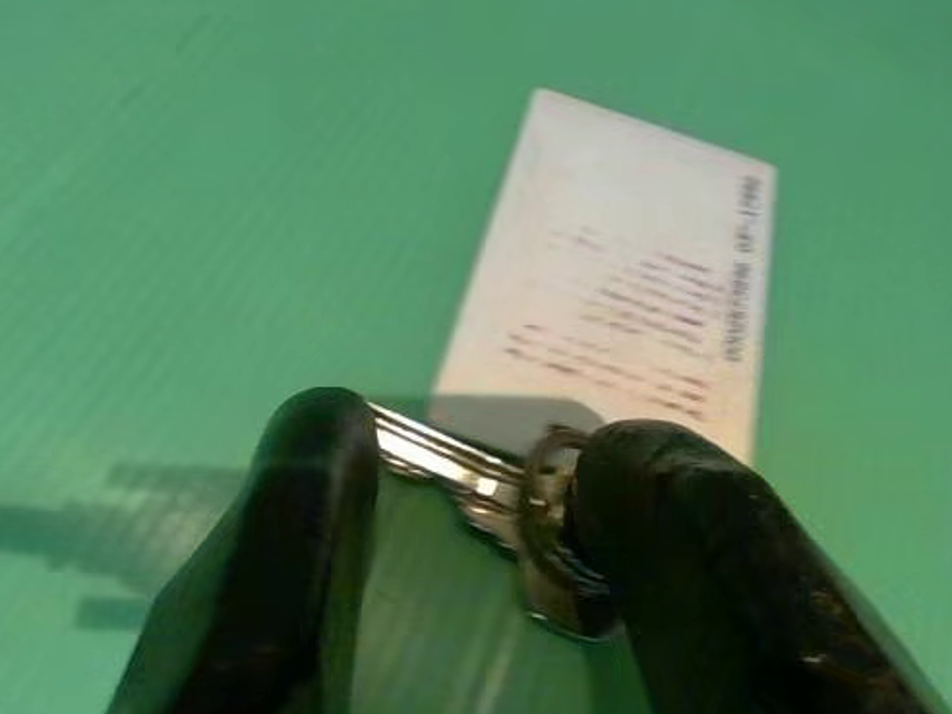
Q1. I'm about to grab the white card seen at (614, 300). How wide is it (m)? A rough figure will do. Reply in plain English.
A1. The width of the white card seen at (614, 300) is 0.05m.

Q2. Distance from the white card seen at (614, 300) to the silver key seen at (507, 500) (m)? A rough figure will do. Reply in plain English.
A2. A string stretched from the silver key seen at (507, 500) to the white card seen at (614, 300) would measure 0.04m.

Q3. Depth to the white card seen at (614, 300), please. Give it in m. A rough figure will do. Reply in plain English.
A3. The estimated depth of the white card seen at (614, 300) from the camera is 0.13m.

